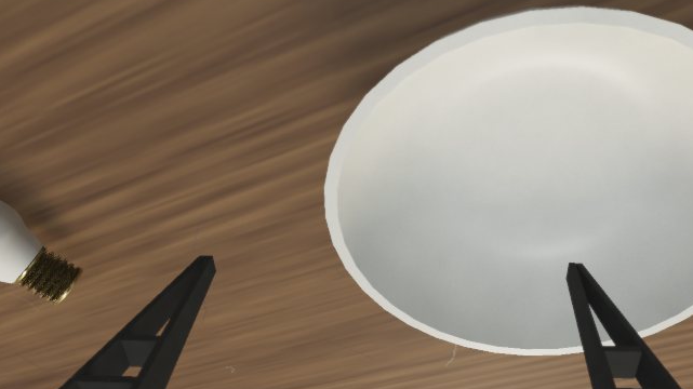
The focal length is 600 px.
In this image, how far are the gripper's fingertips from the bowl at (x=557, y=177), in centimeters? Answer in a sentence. The straight-line distance between the gripper tips and the bowl at (x=557, y=177) is 5 cm.
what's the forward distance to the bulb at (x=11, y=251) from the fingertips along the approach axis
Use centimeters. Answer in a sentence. The axial distance from the jaws to the bulb at (x=11, y=251) is 2 cm.
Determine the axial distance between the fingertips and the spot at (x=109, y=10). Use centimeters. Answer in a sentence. The axial distance from the jaws to the spot at (x=109, y=10) is 3 cm.
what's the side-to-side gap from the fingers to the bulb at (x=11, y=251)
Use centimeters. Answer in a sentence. The lateral offset of the bulb at (x=11, y=251) from the gripper fingertips is 11 cm to the left.
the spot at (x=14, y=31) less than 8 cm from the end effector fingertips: No.
